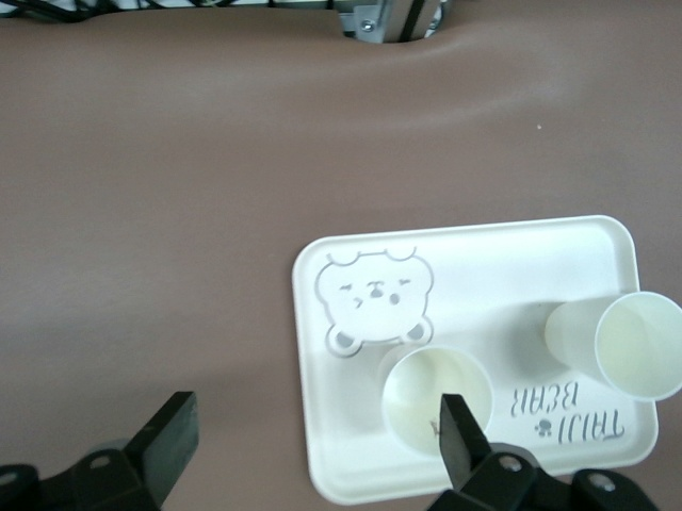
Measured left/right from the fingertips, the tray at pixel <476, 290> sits 12.8 cm to the right.
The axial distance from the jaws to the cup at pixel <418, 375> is 18.9 cm.
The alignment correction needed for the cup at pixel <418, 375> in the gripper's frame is 7.4 cm to the right and 5.4 cm down.
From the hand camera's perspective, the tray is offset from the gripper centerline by 1.8 cm up.
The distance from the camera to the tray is 36.7 cm.
